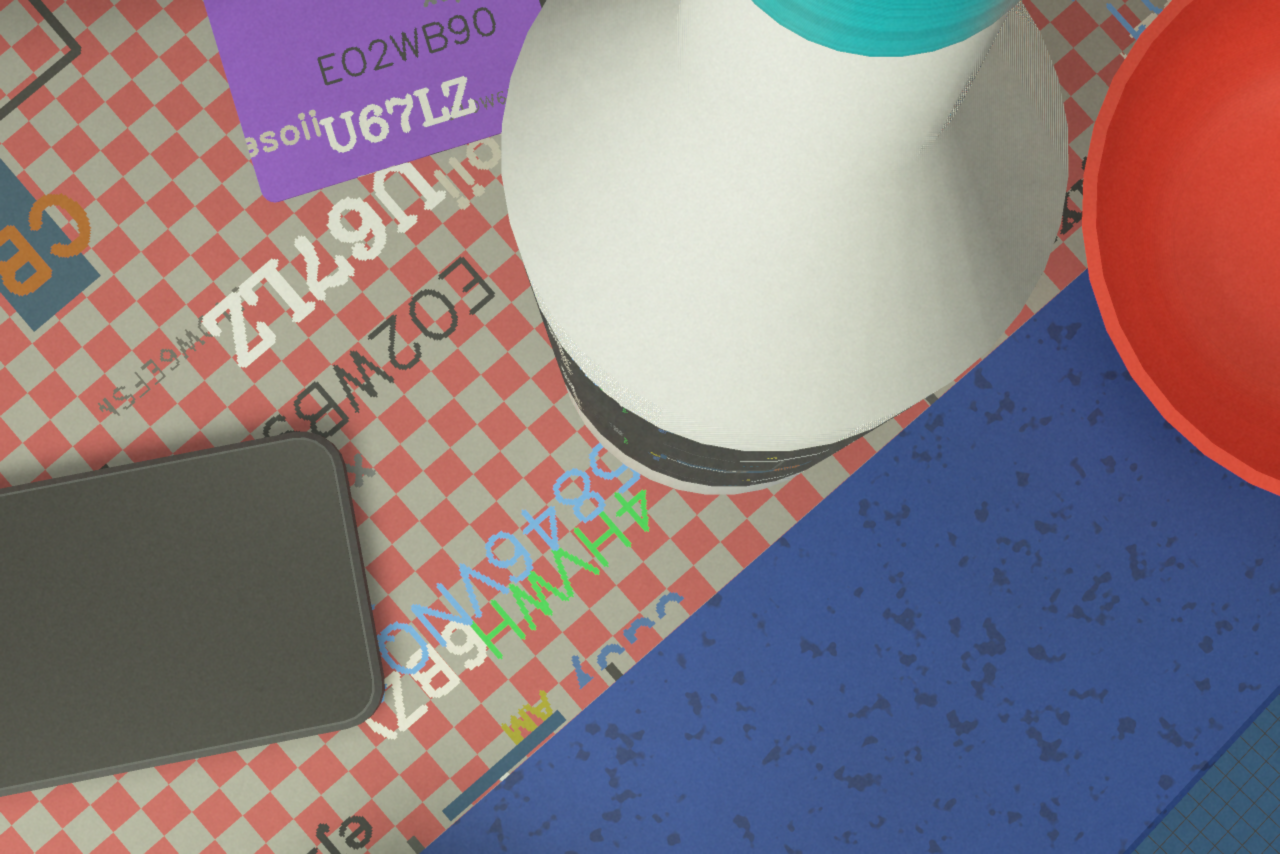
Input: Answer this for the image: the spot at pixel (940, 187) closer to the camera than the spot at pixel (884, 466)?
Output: yes
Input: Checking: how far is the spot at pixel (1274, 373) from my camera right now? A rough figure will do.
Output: 431 millimetres
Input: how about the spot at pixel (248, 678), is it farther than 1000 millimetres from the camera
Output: no
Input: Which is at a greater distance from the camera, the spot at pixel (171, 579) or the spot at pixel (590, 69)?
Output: the spot at pixel (171, 579)
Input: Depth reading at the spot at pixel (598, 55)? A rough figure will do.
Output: 220 millimetres
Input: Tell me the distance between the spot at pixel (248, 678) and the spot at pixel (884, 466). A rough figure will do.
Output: 153 millimetres
